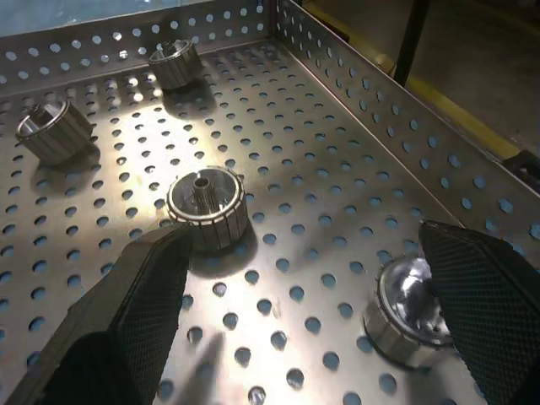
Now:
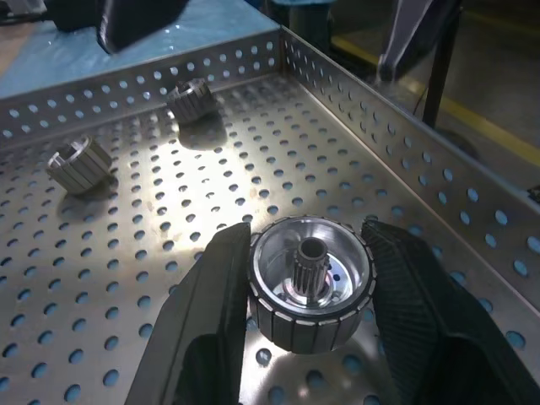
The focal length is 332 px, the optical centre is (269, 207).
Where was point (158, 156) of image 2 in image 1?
[142, 125]
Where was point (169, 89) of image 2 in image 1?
[150, 49]
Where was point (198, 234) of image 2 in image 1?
hidden
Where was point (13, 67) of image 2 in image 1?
out of view
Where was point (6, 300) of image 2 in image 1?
out of view
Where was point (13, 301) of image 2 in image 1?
out of view
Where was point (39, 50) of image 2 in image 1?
out of view
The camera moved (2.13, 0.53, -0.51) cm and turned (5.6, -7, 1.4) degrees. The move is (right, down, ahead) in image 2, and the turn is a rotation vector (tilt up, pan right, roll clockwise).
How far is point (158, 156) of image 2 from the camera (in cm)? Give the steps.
Same point in image 1: (142, 125)
Lens distortion: small
With the camera's turn undone = (142, 125) rotated by (-5.6, 7, -1.4) degrees = (187, 164)
Shift in x = 187 - 158 = 29 px
Pixels from centre = 187 - 269 = -82 px
Depth = (focal length * move right - pixels from centre * move ahead) / shift = (332 * 2.13 - (-82) * (-0.51)) / 29 = (707.16 - 41.82) / 29 = 665.34 / 29 = 22.9 cm
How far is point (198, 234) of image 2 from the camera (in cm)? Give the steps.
Same point in image 1: hidden, so can't triangulate
Depth ~ 17.1 cm
